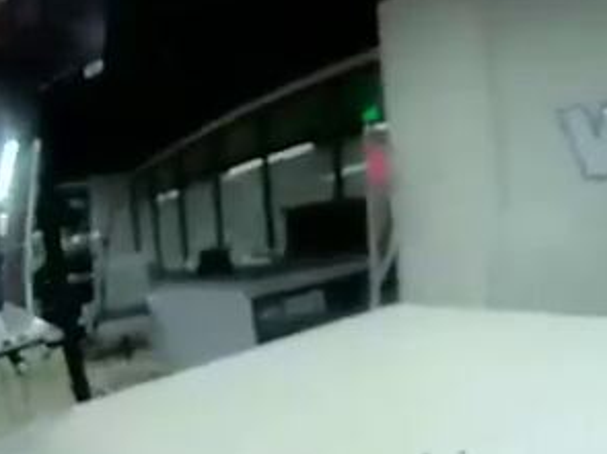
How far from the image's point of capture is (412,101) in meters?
2.958

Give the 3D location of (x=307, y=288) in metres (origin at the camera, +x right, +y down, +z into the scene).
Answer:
(0.023, 0.347, 2.454)

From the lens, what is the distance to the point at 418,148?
9.629 ft

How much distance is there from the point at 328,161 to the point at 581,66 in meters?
2.210

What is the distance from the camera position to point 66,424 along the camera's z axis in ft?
1.663

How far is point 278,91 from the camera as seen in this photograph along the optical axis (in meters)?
4.140

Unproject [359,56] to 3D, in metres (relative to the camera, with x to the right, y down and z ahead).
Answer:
(0.424, -1.483, 3.548)

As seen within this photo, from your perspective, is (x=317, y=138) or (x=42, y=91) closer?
(x=42, y=91)

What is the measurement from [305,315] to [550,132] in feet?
5.967

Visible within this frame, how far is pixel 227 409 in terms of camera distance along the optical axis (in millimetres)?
528

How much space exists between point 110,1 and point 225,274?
2314 millimetres

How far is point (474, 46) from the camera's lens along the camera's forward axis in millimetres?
2612

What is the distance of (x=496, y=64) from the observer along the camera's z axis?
8.259 feet

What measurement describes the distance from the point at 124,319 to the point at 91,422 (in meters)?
2.719

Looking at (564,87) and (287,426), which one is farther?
(564,87)

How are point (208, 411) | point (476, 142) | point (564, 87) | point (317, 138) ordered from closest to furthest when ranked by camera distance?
point (208, 411) < point (564, 87) < point (476, 142) < point (317, 138)

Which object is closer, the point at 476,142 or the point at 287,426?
the point at 287,426

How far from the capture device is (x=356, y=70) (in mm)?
3554

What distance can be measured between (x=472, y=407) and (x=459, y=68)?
2.733 meters

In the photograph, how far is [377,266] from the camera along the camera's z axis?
2838mm

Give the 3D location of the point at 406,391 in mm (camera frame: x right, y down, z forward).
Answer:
(130, 210, 520)

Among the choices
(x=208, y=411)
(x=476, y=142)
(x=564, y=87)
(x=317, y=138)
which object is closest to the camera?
(x=208, y=411)

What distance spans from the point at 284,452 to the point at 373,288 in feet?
8.017
